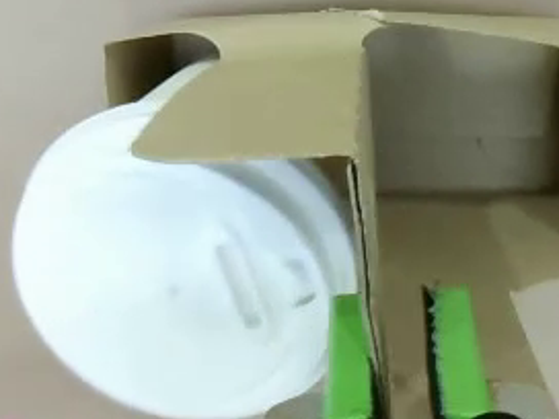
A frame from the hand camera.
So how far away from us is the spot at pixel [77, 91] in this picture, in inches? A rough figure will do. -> roughly 14 inches
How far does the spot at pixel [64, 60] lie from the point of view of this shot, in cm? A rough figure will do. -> roughly 35 centimetres
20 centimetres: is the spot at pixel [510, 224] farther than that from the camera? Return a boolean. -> true
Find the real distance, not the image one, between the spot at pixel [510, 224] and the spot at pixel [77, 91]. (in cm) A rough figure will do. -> roughly 21 centimetres
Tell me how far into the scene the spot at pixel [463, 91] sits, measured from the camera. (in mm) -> roughly 324 millimetres
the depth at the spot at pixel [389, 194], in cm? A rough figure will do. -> roughly 34 centimetres
